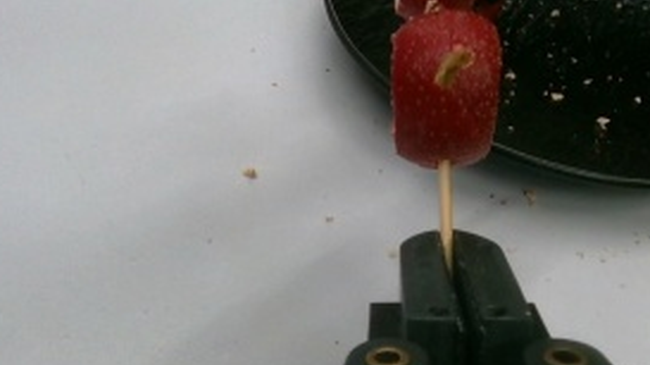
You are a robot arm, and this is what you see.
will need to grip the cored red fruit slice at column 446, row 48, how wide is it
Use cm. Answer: 1.9 cm
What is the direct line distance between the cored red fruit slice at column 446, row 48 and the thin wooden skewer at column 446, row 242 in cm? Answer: 3.5 cm
